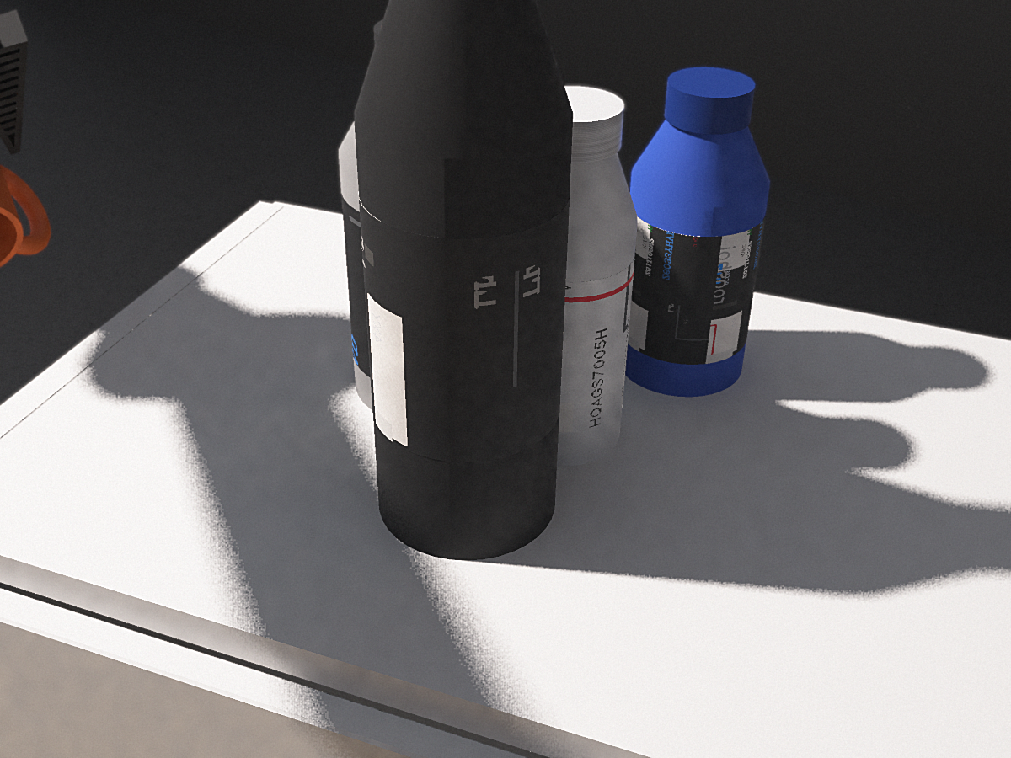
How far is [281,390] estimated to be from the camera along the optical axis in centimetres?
45.1

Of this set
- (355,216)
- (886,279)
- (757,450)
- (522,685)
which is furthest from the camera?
(886,279)

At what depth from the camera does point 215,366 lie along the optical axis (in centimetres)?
46.4

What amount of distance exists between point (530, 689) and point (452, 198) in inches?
5.47

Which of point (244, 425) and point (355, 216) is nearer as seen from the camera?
point (355, 216)

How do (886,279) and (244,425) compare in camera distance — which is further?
(886,279)

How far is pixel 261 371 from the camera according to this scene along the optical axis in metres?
0.46

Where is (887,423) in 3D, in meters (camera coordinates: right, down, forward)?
(0.143, 0.017, 0.438)

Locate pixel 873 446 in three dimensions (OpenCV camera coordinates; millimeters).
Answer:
(134, 25, 426)

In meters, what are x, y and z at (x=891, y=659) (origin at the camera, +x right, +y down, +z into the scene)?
(0.113, 0.082, 0.342)

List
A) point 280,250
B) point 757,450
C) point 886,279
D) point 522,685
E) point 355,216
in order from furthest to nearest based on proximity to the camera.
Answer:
point 886,279
point 280,250
point 757,450
point 355,216
point 522,685

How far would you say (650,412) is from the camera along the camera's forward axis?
0.44 m

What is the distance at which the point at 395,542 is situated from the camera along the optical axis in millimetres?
381

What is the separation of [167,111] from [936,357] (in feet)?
11.36

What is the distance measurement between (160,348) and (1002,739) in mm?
335

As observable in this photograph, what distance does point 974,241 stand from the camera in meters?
2.96

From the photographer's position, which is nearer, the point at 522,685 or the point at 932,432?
the point at 522,685

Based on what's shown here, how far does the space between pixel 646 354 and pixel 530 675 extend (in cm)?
15.3

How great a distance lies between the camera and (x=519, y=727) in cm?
32.6

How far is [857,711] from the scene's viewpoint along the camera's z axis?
326 mm

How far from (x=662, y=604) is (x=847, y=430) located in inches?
4.70

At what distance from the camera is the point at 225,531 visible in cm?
38.4

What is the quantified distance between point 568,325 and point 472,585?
8.9 cm
